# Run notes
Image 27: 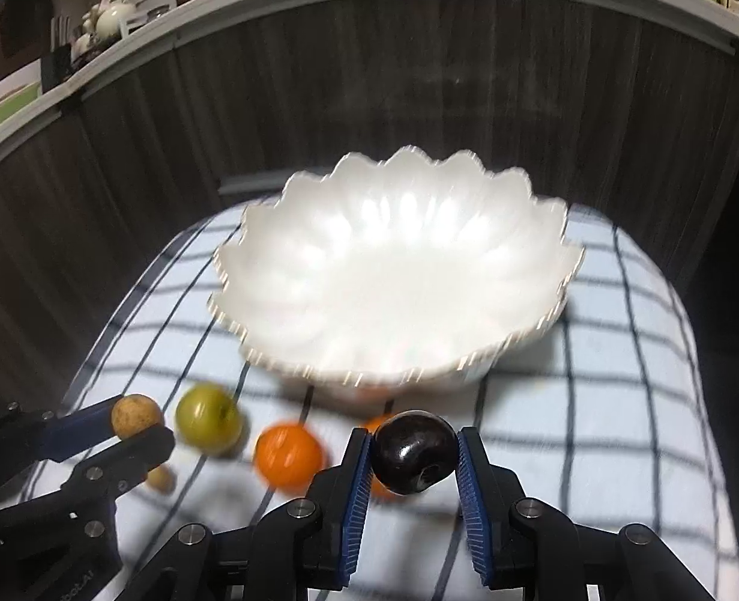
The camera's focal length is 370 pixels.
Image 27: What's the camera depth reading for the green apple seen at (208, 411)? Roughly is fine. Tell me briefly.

Depth: 21 centimetres.

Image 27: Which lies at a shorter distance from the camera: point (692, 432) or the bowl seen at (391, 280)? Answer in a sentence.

The closer one is point (692, 432).

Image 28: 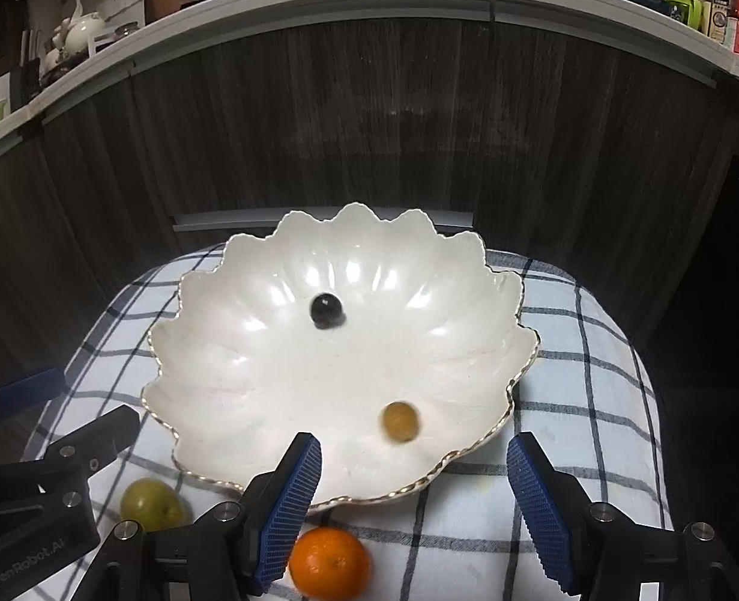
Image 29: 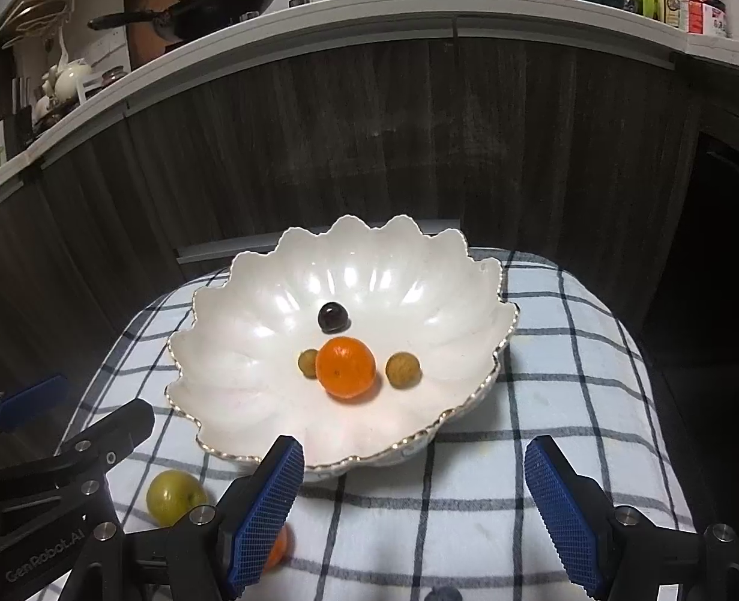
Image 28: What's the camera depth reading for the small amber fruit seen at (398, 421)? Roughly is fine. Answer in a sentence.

It's roughly 24 centimetres from the lens.

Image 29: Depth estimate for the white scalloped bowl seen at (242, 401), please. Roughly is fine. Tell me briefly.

Approximately 29 centimetres.

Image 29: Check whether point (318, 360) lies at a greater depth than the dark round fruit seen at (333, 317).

No.

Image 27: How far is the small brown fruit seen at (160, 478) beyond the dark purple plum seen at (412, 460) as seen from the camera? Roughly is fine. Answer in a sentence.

Depth difference is 10 centimetres.

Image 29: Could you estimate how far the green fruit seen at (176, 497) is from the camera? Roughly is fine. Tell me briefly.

20 centimetres or so.

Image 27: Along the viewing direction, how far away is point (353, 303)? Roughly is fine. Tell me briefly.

Approximately 31 centimetres.

